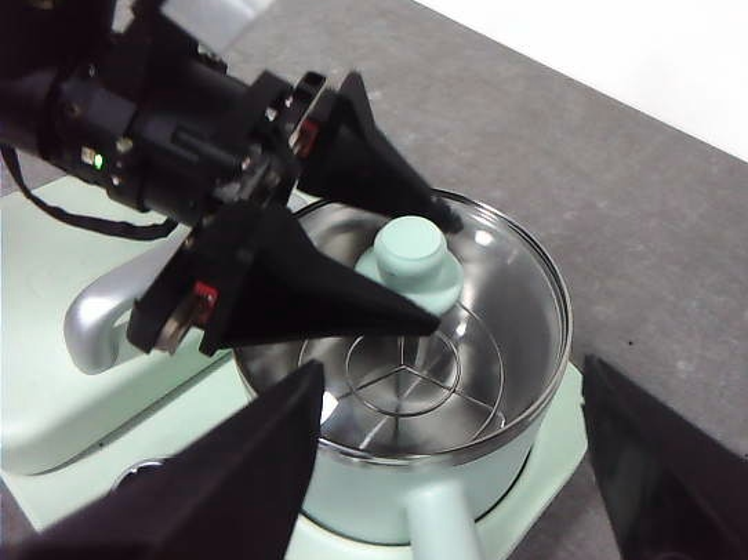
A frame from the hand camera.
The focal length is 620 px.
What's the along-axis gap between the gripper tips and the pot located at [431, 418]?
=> ~140 mm
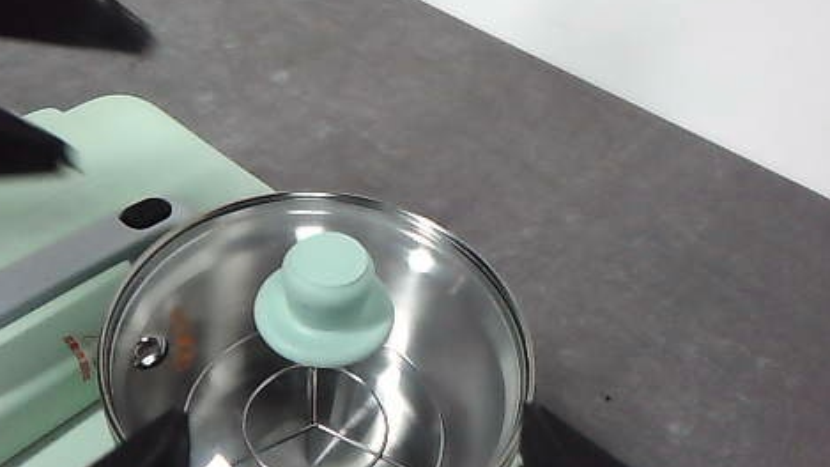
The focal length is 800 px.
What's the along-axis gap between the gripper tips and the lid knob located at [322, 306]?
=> ~131 mm
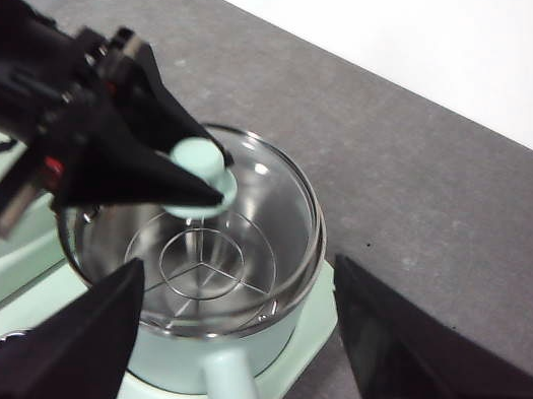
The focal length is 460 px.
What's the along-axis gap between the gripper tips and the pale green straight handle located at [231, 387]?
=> ~81 mm
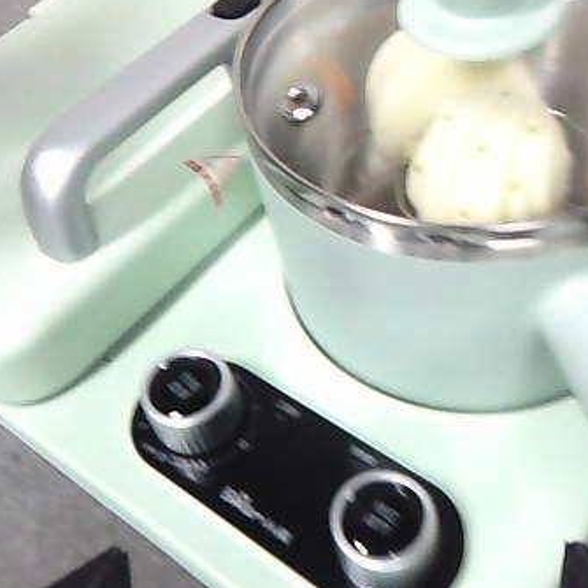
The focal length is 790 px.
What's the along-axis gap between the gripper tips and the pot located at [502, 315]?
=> ~124 mm
